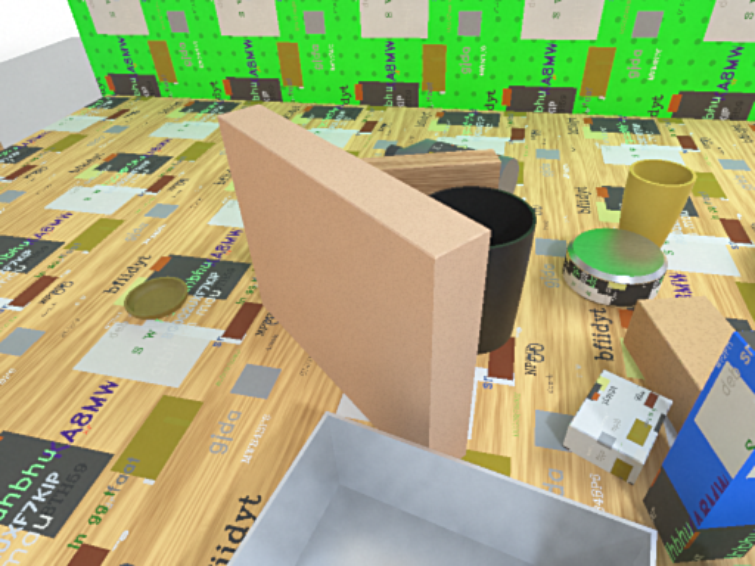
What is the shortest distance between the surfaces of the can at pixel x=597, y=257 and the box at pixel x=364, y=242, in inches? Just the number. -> 7.7
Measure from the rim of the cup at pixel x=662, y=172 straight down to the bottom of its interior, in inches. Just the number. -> 3.0
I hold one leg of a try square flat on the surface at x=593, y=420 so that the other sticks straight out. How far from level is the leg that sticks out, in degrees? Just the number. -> 90
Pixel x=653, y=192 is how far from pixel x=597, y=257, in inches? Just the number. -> 3.2
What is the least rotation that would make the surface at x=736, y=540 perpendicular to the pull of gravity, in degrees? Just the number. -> 90
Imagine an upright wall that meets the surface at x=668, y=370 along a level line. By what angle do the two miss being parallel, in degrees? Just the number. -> 0
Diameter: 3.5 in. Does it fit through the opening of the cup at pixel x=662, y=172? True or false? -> false
